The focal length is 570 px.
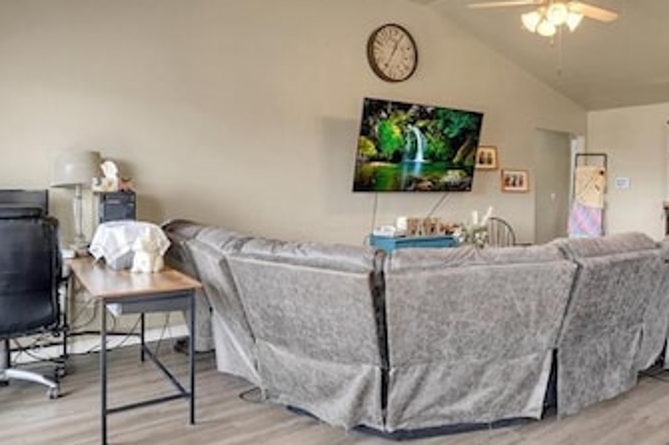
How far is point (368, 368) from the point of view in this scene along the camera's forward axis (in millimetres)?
2972

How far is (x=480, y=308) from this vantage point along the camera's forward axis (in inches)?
112

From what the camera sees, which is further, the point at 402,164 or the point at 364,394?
the point at 402,164

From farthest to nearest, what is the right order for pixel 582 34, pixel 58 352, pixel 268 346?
pixel 582 34 → pixel 58 352 → pixel 268 346

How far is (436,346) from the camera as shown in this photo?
2893 mm

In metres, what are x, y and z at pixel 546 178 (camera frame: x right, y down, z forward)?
(2.99, -0.62, 7.67)

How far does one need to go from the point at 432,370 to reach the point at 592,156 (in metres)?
6.14

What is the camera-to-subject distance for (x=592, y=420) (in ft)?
10.1

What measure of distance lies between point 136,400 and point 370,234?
293cm

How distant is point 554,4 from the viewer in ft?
12.0

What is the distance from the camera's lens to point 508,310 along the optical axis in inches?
113

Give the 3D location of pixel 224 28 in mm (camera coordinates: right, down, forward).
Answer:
(-930, -1731, 5280)

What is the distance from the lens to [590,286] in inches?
115

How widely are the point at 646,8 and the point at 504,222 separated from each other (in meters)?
3.04

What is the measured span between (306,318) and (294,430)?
0.63m

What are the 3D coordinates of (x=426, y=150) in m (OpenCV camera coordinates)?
(1.05, -0.80, 6.28)

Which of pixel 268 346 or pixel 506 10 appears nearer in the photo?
pixel 268 346

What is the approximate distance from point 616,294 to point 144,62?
13.2 ft

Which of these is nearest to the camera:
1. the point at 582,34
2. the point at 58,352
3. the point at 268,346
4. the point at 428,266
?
the point at 428,266

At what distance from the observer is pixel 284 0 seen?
5.52m

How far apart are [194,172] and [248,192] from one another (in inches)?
19.9

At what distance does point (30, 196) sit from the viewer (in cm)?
449

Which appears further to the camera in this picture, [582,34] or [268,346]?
[582,34]
